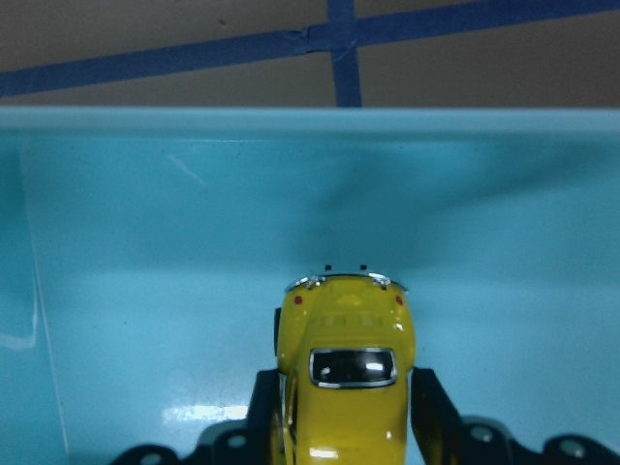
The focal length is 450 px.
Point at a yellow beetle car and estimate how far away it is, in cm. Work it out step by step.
Location: (343, 336)
Edge pixels: (278, 368), (411, 368)
Size in pixels = 411 - 278 = 133 px
Actual size ~ 4.3 cm
Depth = focal length * actual size / size in pixels = 450 * 4.3 / 133 = 14.5 cm
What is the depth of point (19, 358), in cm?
20.0
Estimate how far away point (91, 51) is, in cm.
18.2
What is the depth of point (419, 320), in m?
0.195
